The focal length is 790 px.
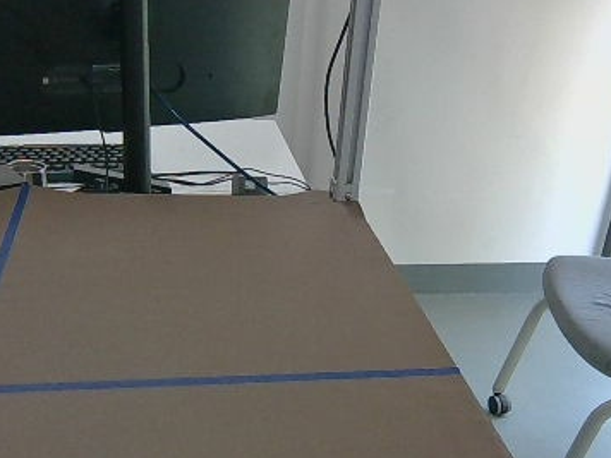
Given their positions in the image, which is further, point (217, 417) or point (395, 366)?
point (395, 366)

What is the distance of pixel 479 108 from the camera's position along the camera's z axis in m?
2.476

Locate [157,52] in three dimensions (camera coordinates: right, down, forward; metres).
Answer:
(-0.204, -0.243, 1.104)

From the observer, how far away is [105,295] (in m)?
0.738

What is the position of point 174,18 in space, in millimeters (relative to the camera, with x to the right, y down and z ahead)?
(-178, -287, 1095)

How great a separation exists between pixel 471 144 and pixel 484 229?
31.0 centimetres

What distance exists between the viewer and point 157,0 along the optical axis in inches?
42.18

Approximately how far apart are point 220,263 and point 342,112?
264 mm

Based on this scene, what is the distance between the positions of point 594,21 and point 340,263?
1929mm

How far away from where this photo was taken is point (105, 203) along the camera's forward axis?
94.0cm

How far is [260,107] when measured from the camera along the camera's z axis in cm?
124.1

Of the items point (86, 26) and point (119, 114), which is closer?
point (86, 26)

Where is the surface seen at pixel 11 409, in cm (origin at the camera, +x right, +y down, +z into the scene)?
(-21.4, 13.1, 57.9)

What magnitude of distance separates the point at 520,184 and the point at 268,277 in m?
1.973

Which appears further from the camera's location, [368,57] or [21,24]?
[21,24]

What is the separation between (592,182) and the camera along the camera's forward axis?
8.736ft

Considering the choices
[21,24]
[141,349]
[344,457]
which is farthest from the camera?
[21,24]

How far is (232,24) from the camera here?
114.9cm

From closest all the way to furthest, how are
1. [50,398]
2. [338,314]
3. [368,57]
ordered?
[50,398]
[338,314]
[368,57]

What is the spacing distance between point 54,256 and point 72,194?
168 mm

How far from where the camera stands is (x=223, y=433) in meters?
0.573

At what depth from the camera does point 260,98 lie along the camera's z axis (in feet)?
4.045

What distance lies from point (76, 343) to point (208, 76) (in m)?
0.597
